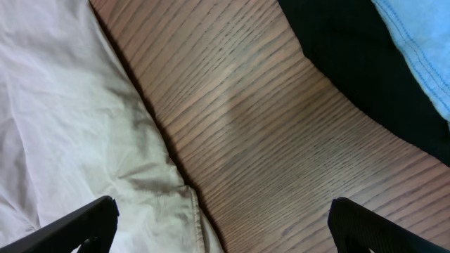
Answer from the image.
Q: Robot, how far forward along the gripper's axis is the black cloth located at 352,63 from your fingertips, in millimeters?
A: The black cloth located at 352,63 is 115 millimeters ahead.
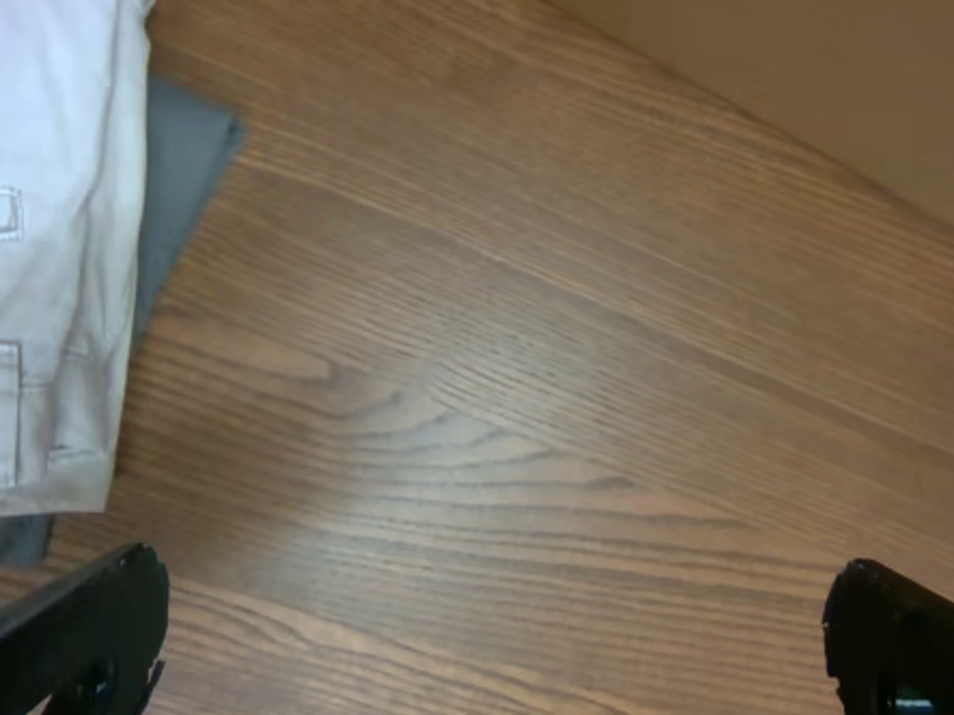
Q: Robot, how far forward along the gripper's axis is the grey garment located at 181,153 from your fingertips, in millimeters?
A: The grey garment located at 181,153 is 265 millimeters ahead.
